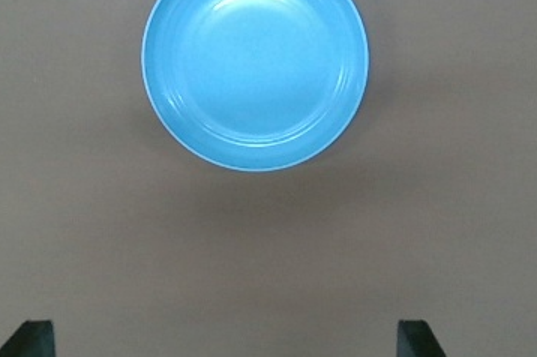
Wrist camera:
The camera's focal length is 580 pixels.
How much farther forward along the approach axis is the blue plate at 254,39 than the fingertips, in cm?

approximately 36.4 centimeters

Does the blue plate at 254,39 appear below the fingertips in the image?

no

